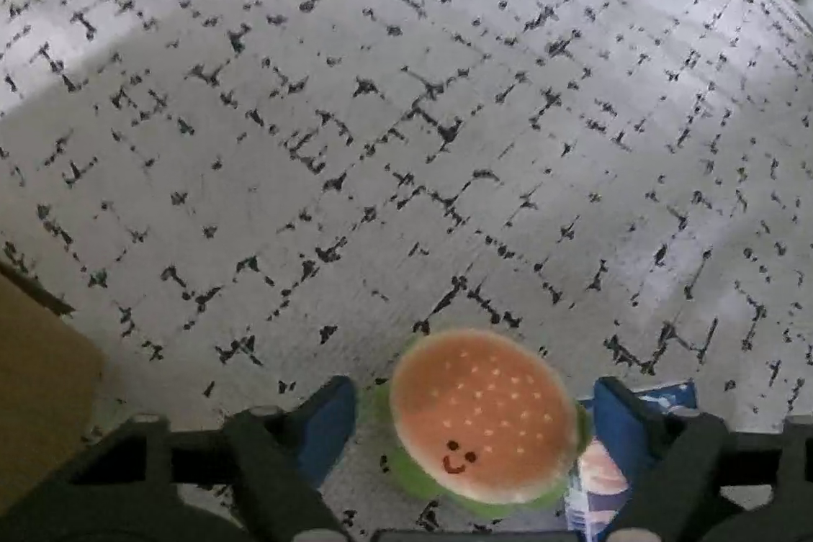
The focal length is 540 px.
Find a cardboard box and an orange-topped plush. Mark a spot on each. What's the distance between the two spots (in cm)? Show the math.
Cardboard box: pixel (32, 416), depth ≈ 9.4 cm
Orange-topped plush: pixel (480, 413), depth ≈ 14.3 cm
Gap across the image ≈ 11.0 cm
Depth gap = 14.3 - 9.4 = 4.9 cm
Distance = √(gap across the image² + depth gap²) = √(11.0² + 4.9²) = 12.0 cm
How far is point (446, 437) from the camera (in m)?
0.141
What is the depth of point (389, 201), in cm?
19.6
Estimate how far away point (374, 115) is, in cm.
21.0
